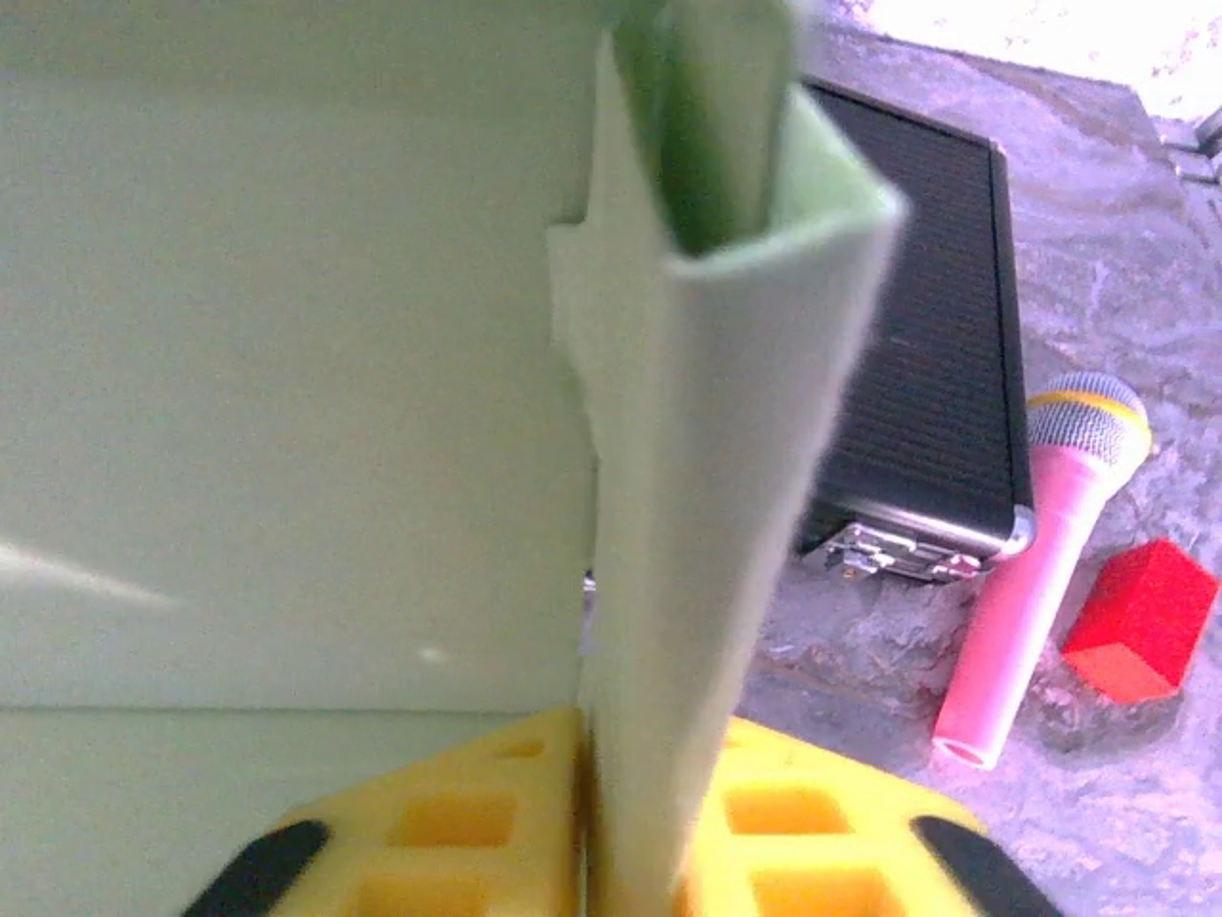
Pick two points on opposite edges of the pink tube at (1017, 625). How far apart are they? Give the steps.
Physical size ≈ 13.2 cm
Edges: (968, 764), (1080, 451)
Size in pixels = √((1080 − 968)² + (764 − 451)²) = 332 px
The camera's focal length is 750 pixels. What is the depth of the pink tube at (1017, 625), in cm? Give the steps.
Distance from the camera = focal length × physical size ÷ size in pixels = 750 × 13.2 ÷ 332 = 29.8 cm
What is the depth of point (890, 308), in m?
0.277
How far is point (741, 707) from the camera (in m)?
0.268
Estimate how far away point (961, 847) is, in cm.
5.9
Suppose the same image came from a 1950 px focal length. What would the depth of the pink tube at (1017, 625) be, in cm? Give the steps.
Distance from the camera = focal length × physical size ÷ size in pixels = 1950 × 13.2 ÷ 332 = 77.5 cm
